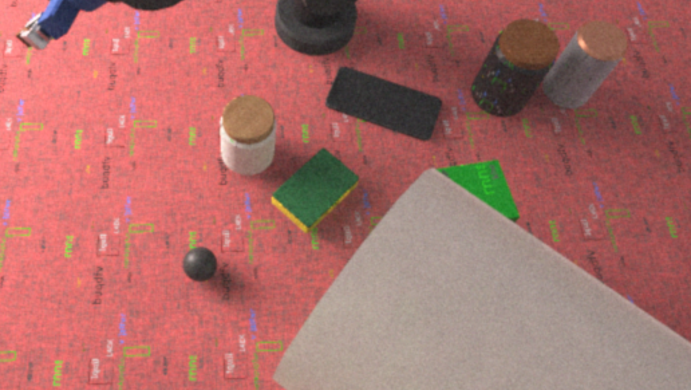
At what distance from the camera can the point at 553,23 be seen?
1.096 meters

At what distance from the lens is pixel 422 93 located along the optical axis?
99.6cm

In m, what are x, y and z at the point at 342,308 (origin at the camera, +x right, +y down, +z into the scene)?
(-0.002, 0.036, 0.221)

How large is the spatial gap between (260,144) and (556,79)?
1.432ft

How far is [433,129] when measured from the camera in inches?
38.30

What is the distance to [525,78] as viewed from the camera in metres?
0.915

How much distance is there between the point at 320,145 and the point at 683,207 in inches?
19.32

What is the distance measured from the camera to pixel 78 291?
80.9 cm

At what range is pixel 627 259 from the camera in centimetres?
93.7

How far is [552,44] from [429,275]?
0.758 metres

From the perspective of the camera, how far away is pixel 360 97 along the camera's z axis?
0.979m

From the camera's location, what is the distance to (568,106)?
1019mm

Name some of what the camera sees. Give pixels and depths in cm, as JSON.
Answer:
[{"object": "ball", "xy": [200, 264], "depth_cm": 80.4}, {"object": "jar", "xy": [514, 67], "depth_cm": 90.7}, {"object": "sponge", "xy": [315, 189], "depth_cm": 88.7}]

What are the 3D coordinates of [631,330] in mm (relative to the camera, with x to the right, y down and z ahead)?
(89, 42, 231)
